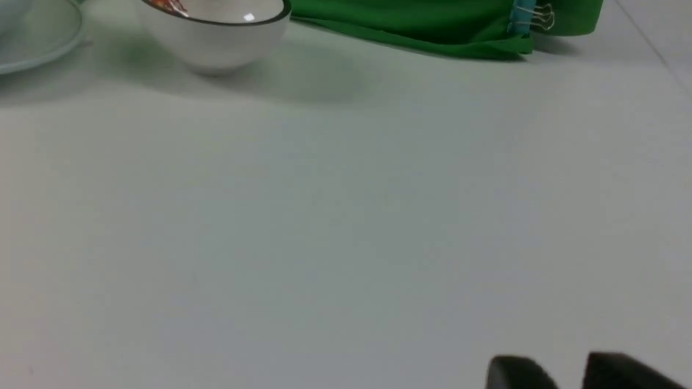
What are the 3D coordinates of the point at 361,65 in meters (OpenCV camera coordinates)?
(0.012, -0.108, 0.566)

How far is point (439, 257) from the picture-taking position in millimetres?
371

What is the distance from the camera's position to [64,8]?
49.9 centimetres

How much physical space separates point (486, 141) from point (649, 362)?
20.8 cm

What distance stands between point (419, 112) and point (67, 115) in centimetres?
25.1

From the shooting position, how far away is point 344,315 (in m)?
0.319

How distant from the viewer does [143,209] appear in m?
0.355

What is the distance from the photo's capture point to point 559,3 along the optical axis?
25.06 inches

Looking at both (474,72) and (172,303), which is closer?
(172,303)

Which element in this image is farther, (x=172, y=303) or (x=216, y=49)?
(x=216, y=49)

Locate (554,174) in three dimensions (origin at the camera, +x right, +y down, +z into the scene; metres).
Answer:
(0.144, -0.013, 0.471)

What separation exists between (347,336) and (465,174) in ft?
0.590

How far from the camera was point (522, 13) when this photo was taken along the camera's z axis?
622 millimetres

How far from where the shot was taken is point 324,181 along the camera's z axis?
412 millimetres

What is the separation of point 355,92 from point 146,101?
0.525 feet

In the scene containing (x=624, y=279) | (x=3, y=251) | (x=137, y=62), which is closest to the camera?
(x=3, y=251)

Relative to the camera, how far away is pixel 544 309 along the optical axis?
351 mm

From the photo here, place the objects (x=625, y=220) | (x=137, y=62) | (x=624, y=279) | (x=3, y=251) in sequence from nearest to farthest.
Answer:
(x=3, y=251) → (x=624, y=279) → (x=625, y=220) → (x=137, y=62)

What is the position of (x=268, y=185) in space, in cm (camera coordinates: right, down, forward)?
(-4.6, -0.5, 39.6)

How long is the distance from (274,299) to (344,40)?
1.123ft

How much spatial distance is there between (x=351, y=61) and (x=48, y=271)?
13.15 inches

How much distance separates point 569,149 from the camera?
1.668 feet

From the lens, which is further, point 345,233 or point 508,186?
point 508,186
